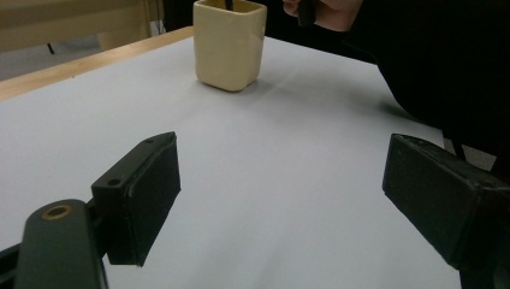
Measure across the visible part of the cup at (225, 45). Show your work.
Actual size ≈ 9.6 cm
Edges: (194, 45), (262, 45)
Size in the image = 262 - 194 = 68 px
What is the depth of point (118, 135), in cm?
28.9
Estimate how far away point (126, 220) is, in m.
0.067
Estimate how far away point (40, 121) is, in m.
0.294
